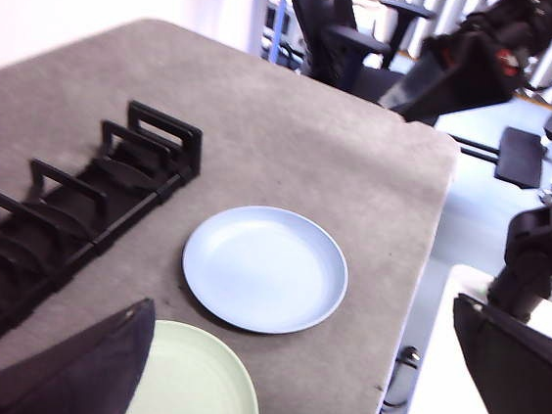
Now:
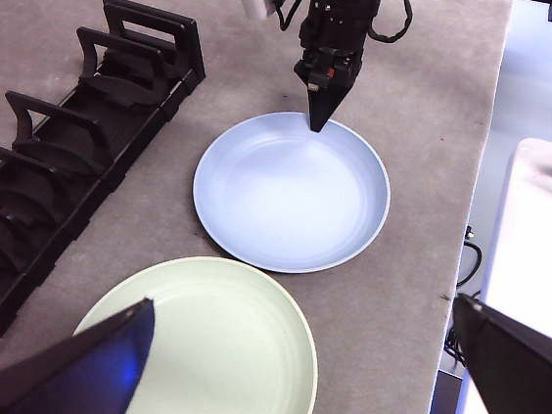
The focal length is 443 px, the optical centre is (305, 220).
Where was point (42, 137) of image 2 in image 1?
[48, 201]
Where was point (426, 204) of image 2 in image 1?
[371, 305]
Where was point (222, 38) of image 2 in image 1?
[219, 147]
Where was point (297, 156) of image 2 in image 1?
[266, 249]
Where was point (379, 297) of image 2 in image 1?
[321, 379]
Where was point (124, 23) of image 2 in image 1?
[140, 122]
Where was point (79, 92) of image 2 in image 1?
[89, 170]
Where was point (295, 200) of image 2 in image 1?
[259, 285]
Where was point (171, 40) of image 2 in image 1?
[178, 142]
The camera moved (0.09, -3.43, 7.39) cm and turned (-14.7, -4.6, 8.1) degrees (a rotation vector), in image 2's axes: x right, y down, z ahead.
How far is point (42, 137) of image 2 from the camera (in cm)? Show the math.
In image 1: (48, 201)
Lens distortion: small
With the camera's turn undone = (48, 201) rotated by (14.7, 4.6, -8.1) degrees = (78, 122)
Disparity in x = 78 - 42 = 36 px
Pixels from centre = 78 - 305 = -227 px
Depth = (focal length * move right - pixels from centre * move ahead) / disparity = (443 * 0.09 - (-227) * 7.39) / 36 = (39.87 - (-1677.53)) / 36 = 1717.4 / 36 = 47.7 cm
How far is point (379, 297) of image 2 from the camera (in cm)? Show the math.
In image 1: (321, 379)
Lens distortion: small
With the camera's turn undone = (321, 379) rotated by (14.7, 4.6, -8.1) degrees = (368, 254)
Disparity in y = 254 - 297 = -43 px
Pixels from centre = 254 - 220 = 34 px
Depth = (focal length * move down - pixels from centre * move ahead) / disparity = (443 * (-3.43) - 34 * 7.39) / (-43) = (-1519.49 - 251.26) / (-43) = -1770.75 / (-43) = 41.2 cm
